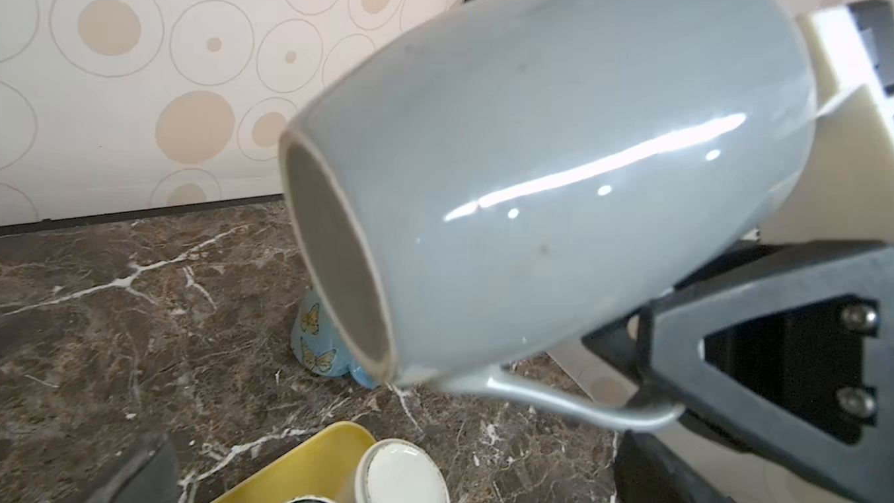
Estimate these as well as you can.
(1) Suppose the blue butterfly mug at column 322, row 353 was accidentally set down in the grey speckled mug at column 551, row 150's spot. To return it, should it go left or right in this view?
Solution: left
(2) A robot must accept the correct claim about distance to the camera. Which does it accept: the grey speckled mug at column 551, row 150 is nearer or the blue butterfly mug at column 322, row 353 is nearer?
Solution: the grey speckled mug is nearer
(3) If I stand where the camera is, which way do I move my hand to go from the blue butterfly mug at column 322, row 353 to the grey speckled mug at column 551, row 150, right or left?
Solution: right
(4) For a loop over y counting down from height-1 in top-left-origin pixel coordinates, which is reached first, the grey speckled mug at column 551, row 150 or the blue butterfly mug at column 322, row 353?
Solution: the blue butterfly mug
